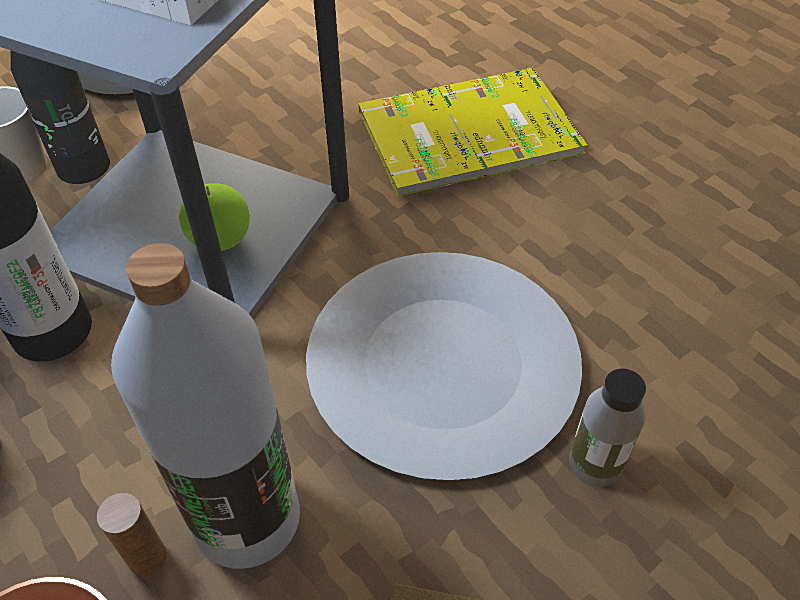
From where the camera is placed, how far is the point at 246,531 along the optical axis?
59.2cm

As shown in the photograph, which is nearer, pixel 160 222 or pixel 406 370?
pixel 406 370

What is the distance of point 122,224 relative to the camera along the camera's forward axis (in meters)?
0.862

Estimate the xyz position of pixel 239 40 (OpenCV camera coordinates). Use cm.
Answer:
(-21.4, -34.6, 109.0)

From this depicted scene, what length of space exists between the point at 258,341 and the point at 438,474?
9.82 inches

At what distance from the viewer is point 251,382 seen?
18.92 inches

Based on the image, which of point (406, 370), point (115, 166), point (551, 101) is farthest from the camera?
point (551, 101)

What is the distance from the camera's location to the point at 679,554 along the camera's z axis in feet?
2.121

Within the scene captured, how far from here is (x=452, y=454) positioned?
69.0 cm

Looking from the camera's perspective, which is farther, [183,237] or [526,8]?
[526,8]

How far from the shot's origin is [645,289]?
32.15 inches

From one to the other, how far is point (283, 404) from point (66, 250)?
0.974 ft

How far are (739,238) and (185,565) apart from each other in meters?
0.630

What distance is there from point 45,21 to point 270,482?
14.70 inches

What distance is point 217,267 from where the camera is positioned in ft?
2.242

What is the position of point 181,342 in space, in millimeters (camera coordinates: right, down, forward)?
(-119, 23, 444)

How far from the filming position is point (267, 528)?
60.6 centimetres
